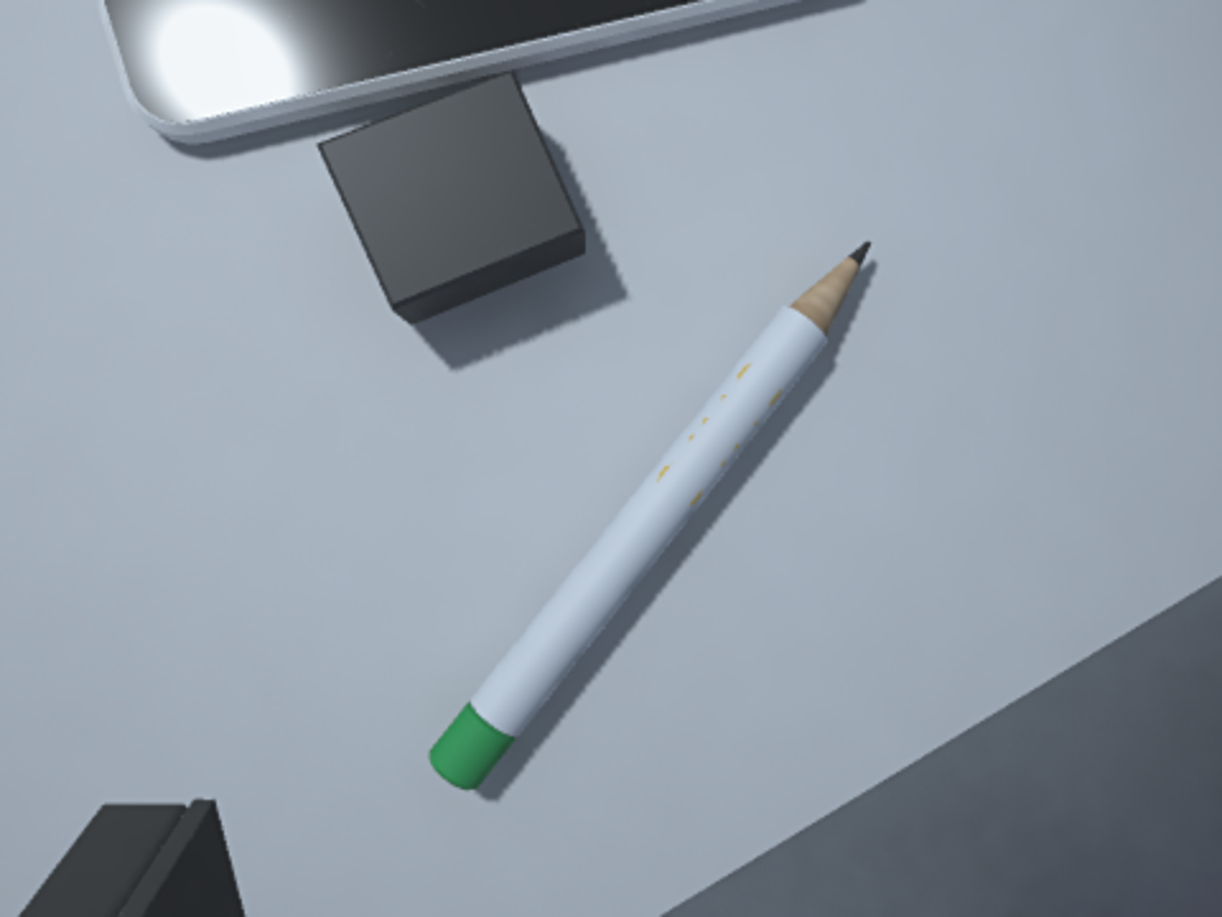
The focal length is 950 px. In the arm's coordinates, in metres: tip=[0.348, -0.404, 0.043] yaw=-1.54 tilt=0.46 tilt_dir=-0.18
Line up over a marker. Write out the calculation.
Marker: pixel (640, 533)
Going straight down, the gripper lands at: (662, 641)
Offset right in the image ~ -0.005 m
Offset up in the image ~ 0.024 m
Image right, in the arm's axes = (cos(yaw), sin(yaw)) = (cos(-1.54), sin(-1.54)) = (0.031, -1.000)
Image up, in the arm's axes = (-sin(yaw), cos(yaw)) = (1.000, 0.031)
Move = offset right * image right + offset up * image up = -0.005 * (0.031, -1.000) + 0.024 * (1.000, 0.031) = (0.024, 0.006) m
Goal = tip + move = (0.348, -0.404) + (0.024, 0.006) = (0.372, -0.398) m
Distance to move = sqrt(0.024**2 + 0.006**2) = 0.025 m
Lined up before moving (within 0.02 m)? 0.025 >= 0.02, so no
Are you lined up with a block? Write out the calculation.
Block: pixel (454, 197)
Going straight down, the gripper lands at: (662, 641)
Offset right in the image ~ -0.042 m
Offset up in the image ~ 0.088 m
Image right, in the arm's axes = (cos(yaw), sin(yaw)) = (cos(-1.54), sin(-1.54)) = (0.031, -1.000)
Image up, in the arm's axes = (-sin(yaw), cos(yaw)) = (1.000, 0.031)
Move = offset right * image right + offset up * image up = -0.042 * (0.031, -1.000) + 0.088 * (1.000, 0.031) = (0.087, 0.045) m
Goal = tip + move = (0.348, -0.404) + (0.087, 0.045) = (0.435, -0.359) m
Distance to move = sqrt(0.087**2 + 0.045**2) = 0.098 m
Lined up (within 0.02 m)? 0.098 >= 0.02, so no
